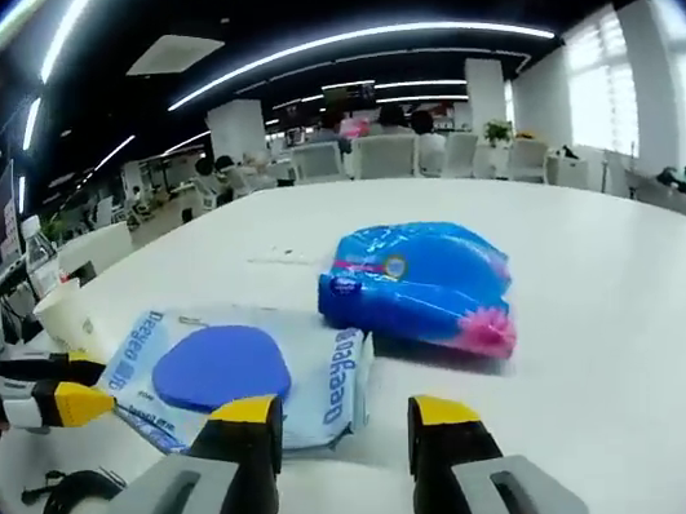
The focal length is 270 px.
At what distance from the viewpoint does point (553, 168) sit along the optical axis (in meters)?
2.23

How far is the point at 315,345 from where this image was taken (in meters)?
0.18

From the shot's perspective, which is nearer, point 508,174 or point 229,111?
point 508,174

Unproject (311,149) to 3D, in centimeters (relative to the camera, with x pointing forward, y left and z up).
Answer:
(230.8, 27.1, 97.1)

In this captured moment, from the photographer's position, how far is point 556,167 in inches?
86.98

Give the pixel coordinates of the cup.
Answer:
[63, 311]

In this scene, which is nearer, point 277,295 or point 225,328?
point 225,328

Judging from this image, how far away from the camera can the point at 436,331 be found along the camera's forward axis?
0.510 feet

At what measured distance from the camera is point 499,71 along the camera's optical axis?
12.906ft

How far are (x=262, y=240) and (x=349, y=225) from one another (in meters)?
0.15

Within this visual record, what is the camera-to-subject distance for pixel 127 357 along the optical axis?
0.547 feet

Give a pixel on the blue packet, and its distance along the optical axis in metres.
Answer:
[419, 286], 0.174 metres

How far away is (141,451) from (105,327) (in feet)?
0.78

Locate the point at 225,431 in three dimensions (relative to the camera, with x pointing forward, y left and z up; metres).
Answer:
(0.074, 0.041, -0.060)

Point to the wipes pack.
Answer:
[225,371]

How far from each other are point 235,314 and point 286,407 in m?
0.11

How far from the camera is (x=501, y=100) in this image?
4170mm

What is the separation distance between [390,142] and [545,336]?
5.818 ft

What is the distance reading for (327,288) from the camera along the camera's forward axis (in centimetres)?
18.6
